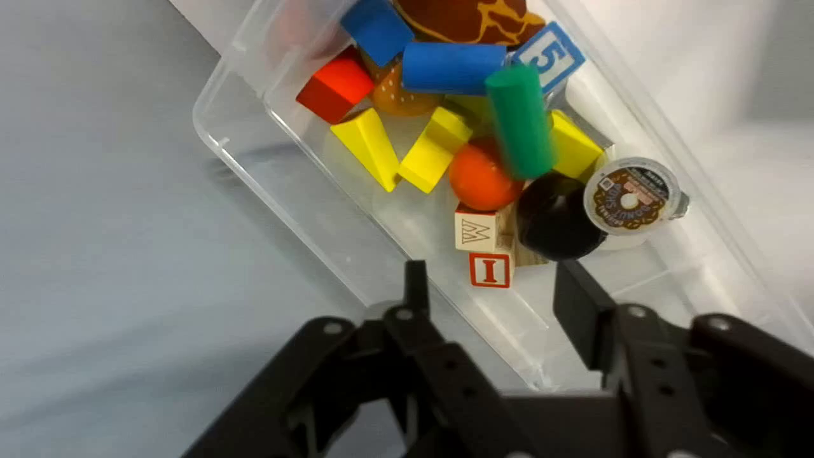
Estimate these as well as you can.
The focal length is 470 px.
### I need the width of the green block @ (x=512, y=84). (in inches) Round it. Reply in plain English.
1 inch wide.

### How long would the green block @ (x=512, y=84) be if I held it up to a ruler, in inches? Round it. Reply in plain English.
3 inches.

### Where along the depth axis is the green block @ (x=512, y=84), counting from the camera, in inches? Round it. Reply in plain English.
It's roughly 10 inches from the lens.

